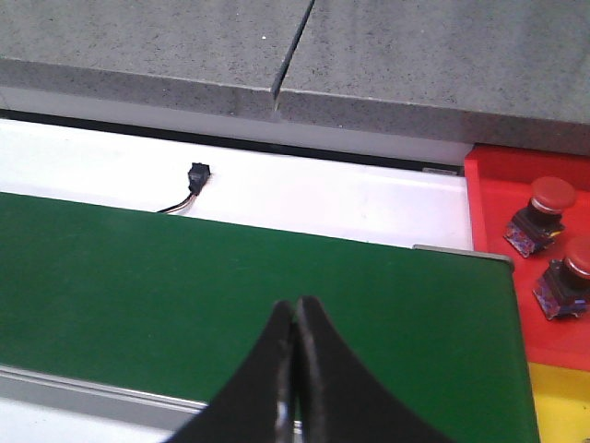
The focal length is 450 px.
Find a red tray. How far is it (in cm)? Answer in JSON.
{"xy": [501, 173], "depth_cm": 51.1}
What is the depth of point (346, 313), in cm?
33.1
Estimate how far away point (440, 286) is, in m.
0.346
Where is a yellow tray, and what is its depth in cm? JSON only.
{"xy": [560, 388], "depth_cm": 35.2}
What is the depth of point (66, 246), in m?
0.372
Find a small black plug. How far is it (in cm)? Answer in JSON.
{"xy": [199, 173], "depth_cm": 51.9}
